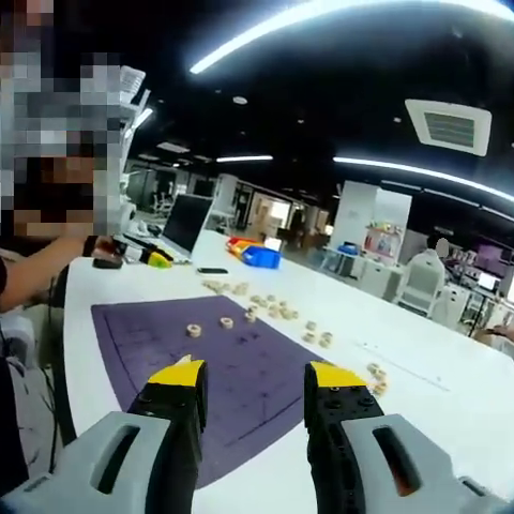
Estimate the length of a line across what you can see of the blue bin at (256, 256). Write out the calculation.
Actual size ~ 18.1 cm
Edges: (242, 253), (279, 260)
Size in the image = sqrt((279 - 242)**2 + (260 - 253)**2) = 38 px
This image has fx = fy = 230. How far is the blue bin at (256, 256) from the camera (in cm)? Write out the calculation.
Distance from the camera = focal length * actual size / size in the image = 230 * 18.1 / 38 = 109.6 cm
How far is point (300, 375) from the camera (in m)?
0.350
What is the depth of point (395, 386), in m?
0.335
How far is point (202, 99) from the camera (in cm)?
281.2
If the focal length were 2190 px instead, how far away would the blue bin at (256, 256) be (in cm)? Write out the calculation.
Distance from the camera = focal length * actual size / size in the image = 2190 * 18.1 / 38 = 1043.1 cm
